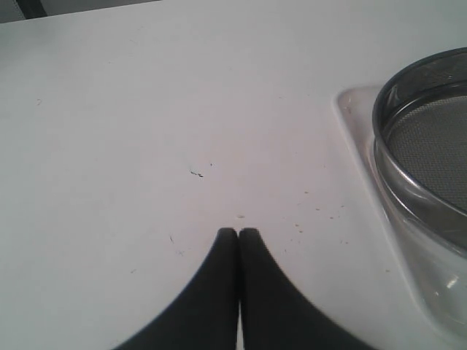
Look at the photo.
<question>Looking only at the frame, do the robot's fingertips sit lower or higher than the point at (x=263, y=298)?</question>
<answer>higher</answer>
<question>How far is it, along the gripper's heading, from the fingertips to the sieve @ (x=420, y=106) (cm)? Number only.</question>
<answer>23.0</answer>
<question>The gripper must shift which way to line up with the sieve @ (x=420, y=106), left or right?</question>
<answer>right</answer>
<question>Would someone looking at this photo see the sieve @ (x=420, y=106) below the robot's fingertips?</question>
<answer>no</answer>
